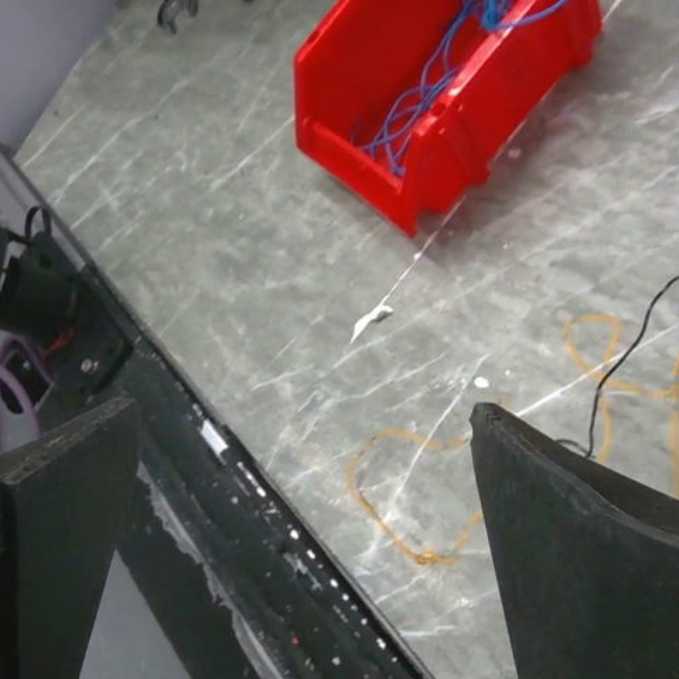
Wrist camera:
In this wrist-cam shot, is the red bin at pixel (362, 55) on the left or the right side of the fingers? Right
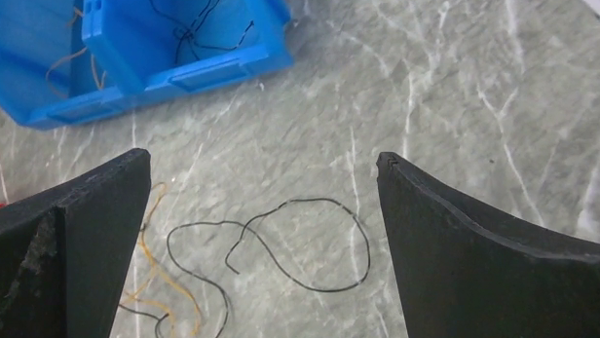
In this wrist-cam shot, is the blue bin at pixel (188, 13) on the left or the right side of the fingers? Left
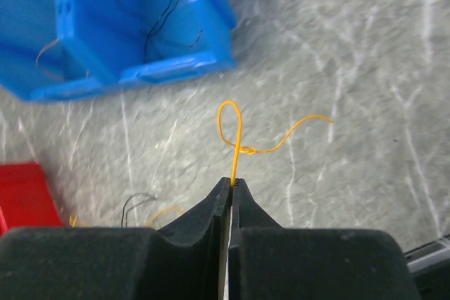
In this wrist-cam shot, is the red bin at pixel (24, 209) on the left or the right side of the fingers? Left
